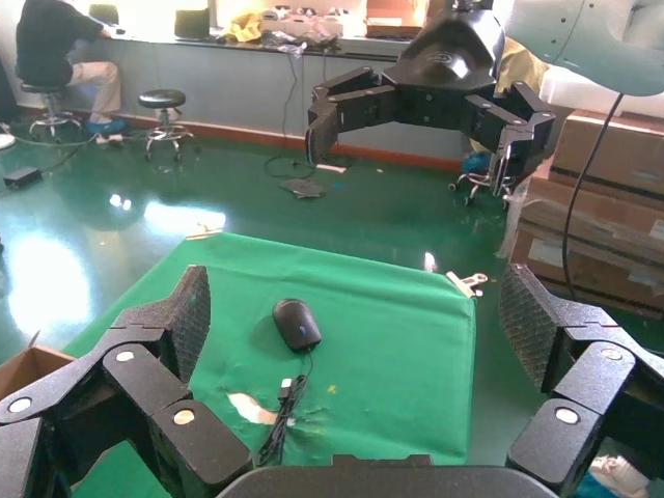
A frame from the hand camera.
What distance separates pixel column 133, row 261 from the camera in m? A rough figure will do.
2.2 meters
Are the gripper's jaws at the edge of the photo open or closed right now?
The gripper is open, with its two jaws spread wide apart.
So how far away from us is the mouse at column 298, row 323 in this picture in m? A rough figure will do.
0.7 meters
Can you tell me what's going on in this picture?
A robot's open gripper is held over a green-covered surface with a wired computer accessory on it, while another robot gripper hangs opposite in a room with a shiny green floor.
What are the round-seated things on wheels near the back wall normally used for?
Sitting on
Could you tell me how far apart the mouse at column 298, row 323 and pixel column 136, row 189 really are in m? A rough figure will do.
2.5 meters
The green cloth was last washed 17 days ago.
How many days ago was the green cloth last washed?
17 days ago
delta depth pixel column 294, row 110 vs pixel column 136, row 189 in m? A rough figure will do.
0.6 meters
